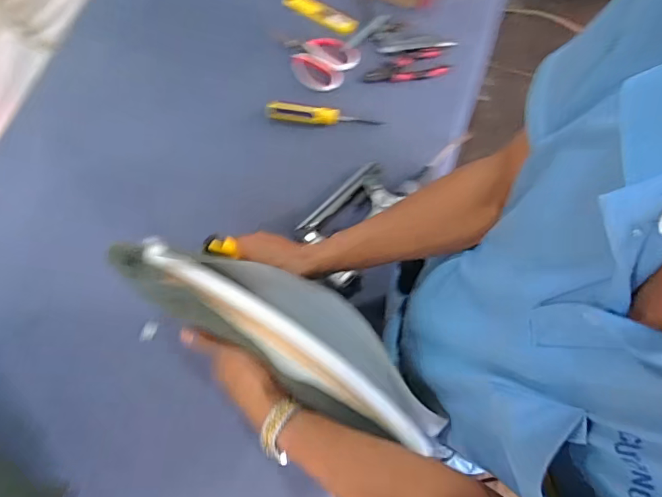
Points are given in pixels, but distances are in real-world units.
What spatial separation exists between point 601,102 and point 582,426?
0.182 meters

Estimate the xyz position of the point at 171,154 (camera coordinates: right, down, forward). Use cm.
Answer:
(-31.3, -18.3, 81.6)

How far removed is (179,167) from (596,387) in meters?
0.776

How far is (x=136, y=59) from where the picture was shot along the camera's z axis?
75.2cm

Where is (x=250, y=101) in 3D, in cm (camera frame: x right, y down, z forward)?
(-15.0, -27.1, 77.6)

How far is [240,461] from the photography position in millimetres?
727

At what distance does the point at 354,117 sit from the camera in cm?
73.7

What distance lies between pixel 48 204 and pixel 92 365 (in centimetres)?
33.5

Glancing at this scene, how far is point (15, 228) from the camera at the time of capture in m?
0.766

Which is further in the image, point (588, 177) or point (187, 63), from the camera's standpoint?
point (187, 63)

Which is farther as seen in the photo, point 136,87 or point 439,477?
point 136,87

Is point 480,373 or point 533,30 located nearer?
point 480,373

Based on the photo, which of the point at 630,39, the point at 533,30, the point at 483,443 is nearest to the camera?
the point at 630,39

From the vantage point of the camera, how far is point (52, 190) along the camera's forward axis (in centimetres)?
78.3

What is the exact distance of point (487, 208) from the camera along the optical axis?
0.433 meters

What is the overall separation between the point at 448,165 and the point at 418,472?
1.592ft

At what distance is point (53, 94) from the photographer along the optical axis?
0.734 m

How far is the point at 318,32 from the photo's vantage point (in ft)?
2.577

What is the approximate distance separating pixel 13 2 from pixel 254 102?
94.6 cm

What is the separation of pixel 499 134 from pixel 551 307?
1.396 meters

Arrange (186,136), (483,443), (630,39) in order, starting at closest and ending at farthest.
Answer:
(630,39) < (483,443) < (186,136)

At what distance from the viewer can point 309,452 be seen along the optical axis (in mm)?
378

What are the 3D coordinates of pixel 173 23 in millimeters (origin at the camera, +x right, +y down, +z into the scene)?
(-287, -409, 758)
